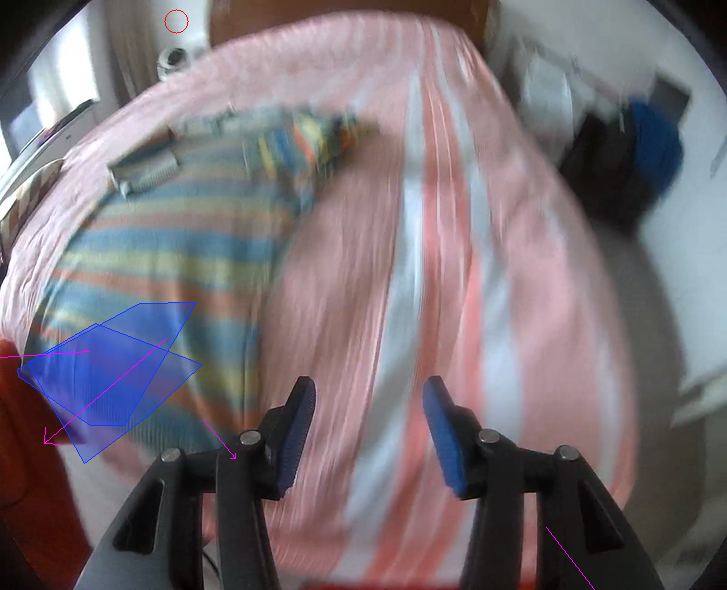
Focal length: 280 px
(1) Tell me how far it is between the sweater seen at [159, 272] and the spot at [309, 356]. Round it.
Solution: about 17 centimetres
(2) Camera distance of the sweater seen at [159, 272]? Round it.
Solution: about 21 centimetres
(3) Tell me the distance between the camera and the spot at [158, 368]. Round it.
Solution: about 17 centimetres
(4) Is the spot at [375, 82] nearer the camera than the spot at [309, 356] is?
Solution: no
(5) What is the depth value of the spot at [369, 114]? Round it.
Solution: about 39 centimetres
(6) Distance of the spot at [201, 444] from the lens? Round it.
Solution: about 15 centimetres
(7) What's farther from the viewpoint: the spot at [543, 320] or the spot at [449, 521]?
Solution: the spot at [543, 320]
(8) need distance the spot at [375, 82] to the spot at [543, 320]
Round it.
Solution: about 66 centimetres
